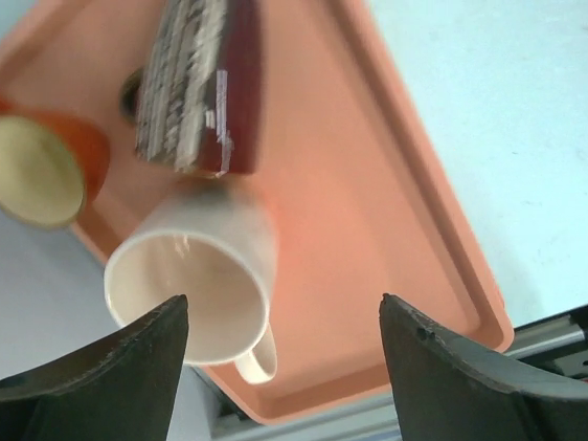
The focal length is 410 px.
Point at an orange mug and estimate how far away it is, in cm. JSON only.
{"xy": [40, 161], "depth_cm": 22.2}
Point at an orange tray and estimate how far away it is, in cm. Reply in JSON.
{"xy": [372, 224], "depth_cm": 28.0}
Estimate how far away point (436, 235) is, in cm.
27.9
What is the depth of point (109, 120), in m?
0.260
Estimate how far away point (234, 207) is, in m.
0.239
